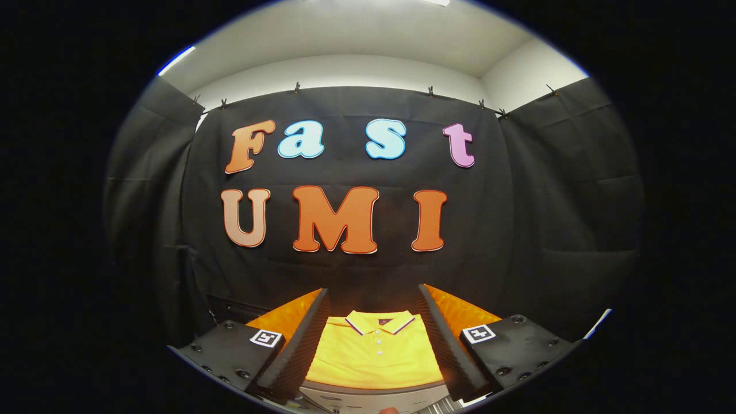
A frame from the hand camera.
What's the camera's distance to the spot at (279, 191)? 75.7 cm
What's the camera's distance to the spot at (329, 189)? 78.6 cm
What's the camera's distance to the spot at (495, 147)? 91.5 cm
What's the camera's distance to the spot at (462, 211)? 86.3 cm
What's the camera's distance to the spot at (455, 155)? 87.1 cm
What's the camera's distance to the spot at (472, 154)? 89.3 cm
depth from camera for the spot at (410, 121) 84.6 cm
